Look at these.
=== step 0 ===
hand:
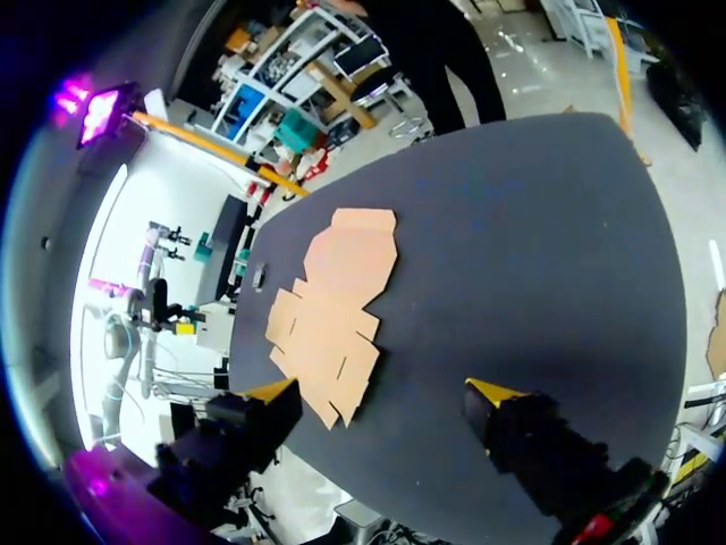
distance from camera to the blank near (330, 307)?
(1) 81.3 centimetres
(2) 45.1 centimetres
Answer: (2)
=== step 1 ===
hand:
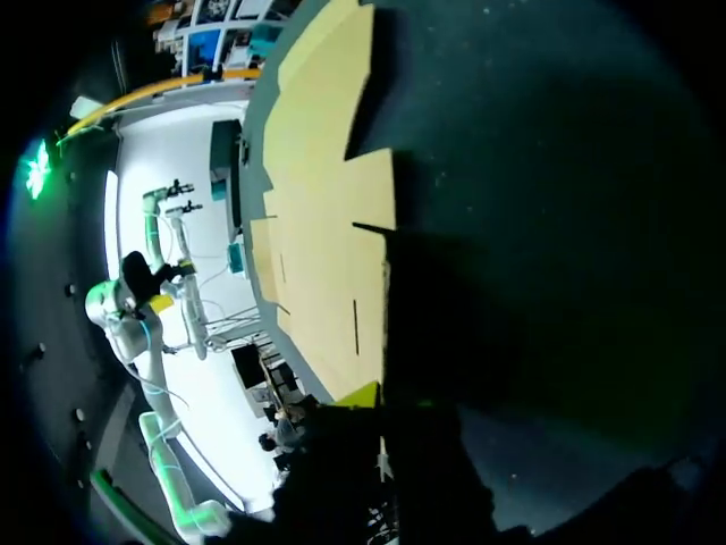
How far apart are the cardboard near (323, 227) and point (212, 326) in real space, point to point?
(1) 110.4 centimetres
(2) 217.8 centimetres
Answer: (2)
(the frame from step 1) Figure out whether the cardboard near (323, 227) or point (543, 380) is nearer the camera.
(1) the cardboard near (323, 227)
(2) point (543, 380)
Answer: (2)
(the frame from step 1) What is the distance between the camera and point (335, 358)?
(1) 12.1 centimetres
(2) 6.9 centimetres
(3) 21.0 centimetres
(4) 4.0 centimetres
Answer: (3)
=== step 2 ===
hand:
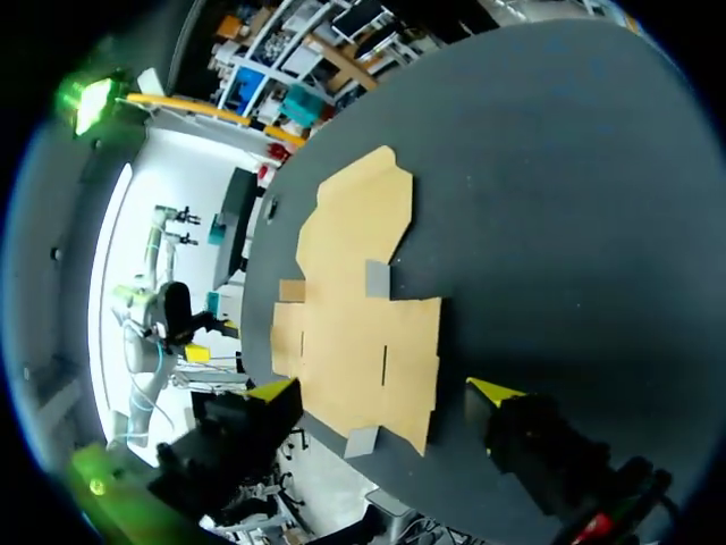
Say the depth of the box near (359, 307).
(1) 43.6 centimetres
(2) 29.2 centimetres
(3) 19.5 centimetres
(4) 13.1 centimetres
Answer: (2)
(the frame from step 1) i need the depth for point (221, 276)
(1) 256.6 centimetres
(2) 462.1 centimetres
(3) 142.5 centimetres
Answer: (1)
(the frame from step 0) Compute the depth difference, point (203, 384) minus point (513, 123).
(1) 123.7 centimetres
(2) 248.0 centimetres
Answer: (1)
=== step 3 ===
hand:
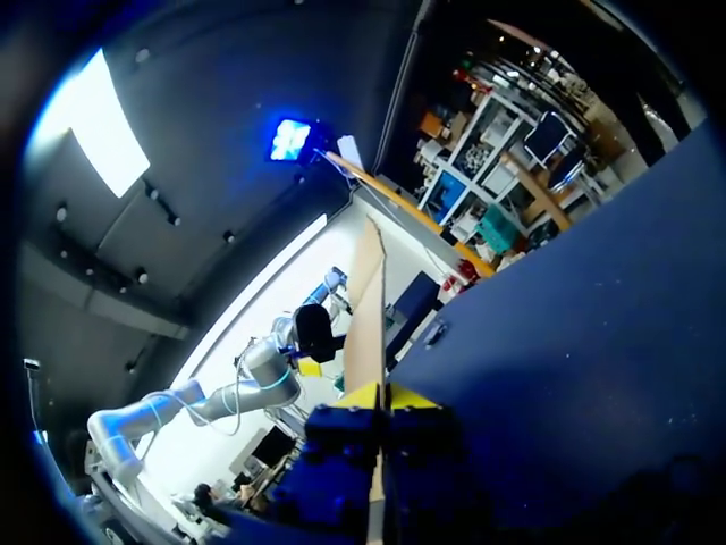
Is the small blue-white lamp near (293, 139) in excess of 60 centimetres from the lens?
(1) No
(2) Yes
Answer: (2)
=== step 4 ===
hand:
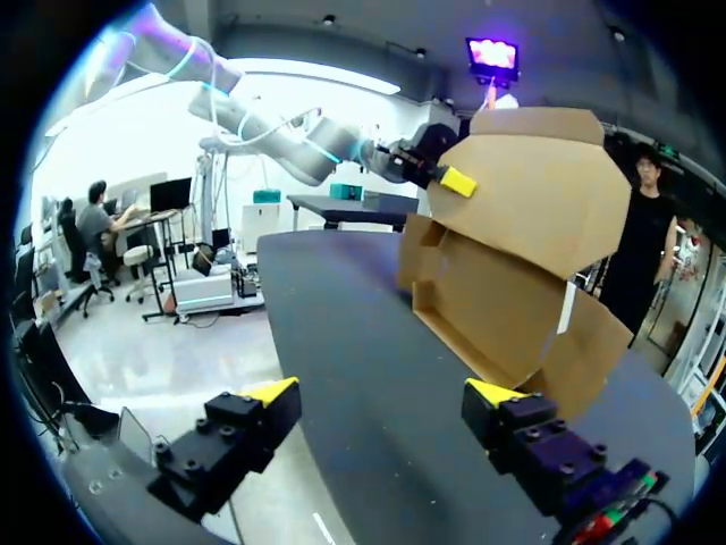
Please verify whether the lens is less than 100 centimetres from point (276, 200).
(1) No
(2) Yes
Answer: (1)
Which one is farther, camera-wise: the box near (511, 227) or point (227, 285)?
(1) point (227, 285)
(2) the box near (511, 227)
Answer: (1)
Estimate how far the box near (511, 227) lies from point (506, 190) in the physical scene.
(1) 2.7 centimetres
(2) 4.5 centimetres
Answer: (2)
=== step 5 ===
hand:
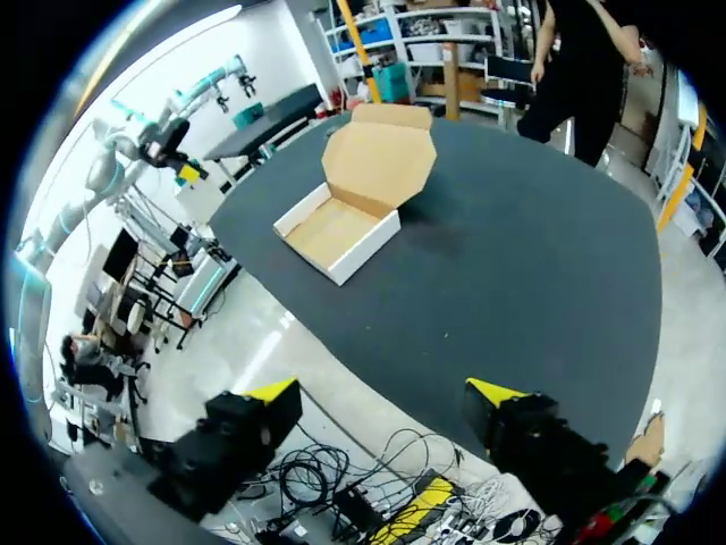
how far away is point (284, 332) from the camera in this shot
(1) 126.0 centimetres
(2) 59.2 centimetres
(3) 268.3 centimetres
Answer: (1)
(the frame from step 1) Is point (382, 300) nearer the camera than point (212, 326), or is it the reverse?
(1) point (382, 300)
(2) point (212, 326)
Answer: (1)
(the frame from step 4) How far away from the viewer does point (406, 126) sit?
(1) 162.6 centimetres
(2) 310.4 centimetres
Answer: (2)
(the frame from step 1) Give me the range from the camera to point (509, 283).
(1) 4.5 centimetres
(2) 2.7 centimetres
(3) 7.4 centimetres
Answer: (3)
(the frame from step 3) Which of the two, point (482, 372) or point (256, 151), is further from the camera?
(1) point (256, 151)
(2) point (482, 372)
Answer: (1)
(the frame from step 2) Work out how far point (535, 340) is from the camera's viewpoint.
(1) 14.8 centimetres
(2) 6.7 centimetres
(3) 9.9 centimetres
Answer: (1)
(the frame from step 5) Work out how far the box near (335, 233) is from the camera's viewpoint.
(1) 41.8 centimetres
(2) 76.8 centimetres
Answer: (1)
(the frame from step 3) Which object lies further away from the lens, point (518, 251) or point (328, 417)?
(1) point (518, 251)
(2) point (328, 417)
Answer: (1)
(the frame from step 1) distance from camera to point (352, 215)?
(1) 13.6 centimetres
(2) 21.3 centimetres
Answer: (1)
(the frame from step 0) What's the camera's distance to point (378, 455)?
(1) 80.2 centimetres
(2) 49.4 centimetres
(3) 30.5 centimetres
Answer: (3)
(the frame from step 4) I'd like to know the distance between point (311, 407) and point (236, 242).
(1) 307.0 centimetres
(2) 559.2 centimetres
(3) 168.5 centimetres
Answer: (1)
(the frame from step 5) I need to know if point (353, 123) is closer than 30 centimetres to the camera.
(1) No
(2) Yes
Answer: (1)
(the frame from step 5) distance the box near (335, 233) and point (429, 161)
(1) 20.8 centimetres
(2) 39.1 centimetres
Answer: (1)
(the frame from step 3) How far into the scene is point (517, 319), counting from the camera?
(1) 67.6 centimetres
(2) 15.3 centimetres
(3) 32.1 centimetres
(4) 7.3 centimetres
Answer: (3)
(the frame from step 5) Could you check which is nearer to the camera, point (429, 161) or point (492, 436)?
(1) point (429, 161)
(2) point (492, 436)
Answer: (2)
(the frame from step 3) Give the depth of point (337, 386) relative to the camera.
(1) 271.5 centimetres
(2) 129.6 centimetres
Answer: (1)
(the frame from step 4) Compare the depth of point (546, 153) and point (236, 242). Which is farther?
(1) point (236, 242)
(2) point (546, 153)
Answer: (1)
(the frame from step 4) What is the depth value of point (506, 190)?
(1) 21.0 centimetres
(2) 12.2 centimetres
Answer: (1)
